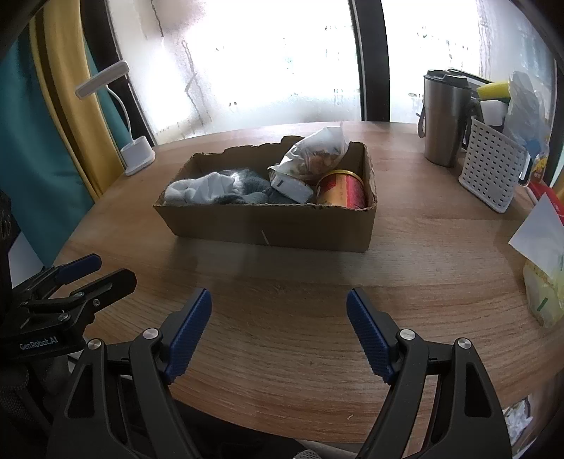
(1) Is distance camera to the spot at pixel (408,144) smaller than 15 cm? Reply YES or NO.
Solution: NO
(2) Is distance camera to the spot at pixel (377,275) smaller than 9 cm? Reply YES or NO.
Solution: NO
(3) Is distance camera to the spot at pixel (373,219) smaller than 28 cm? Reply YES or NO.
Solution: YES
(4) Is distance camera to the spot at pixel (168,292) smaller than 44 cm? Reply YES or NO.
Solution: YES
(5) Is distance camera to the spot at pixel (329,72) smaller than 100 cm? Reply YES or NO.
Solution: YES
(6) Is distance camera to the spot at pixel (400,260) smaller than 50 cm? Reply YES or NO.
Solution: YES
